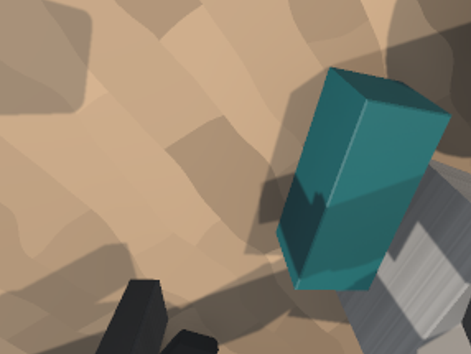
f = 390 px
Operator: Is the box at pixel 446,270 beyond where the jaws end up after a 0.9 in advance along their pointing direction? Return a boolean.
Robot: False
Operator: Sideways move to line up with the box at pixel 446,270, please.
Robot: Right by 4.3 cm.
